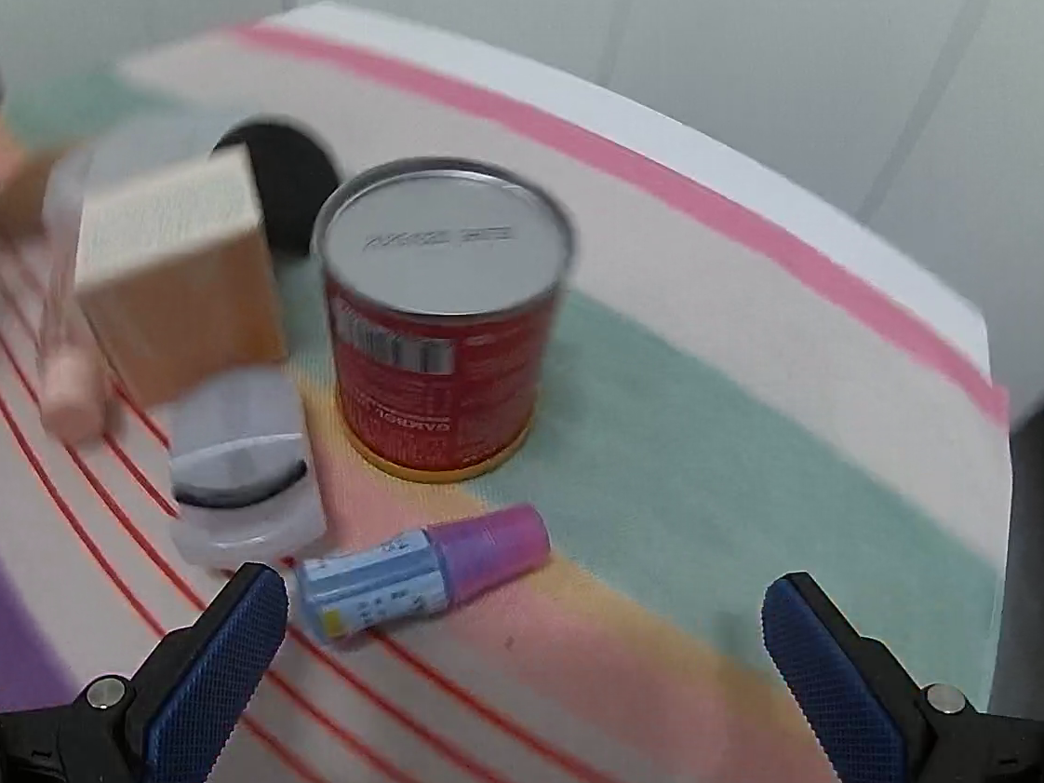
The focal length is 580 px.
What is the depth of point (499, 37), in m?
0.88
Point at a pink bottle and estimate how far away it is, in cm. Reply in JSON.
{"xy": [72, 389], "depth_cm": 12.3}
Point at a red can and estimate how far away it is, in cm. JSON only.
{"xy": [445, 329], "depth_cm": 10.3}
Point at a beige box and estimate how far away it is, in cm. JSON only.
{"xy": [175, 296], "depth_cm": 12.8}
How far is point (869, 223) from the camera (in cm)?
71.4
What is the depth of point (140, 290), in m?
0.12
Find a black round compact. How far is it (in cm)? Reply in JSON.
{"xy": [291, 180], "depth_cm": 17.6}
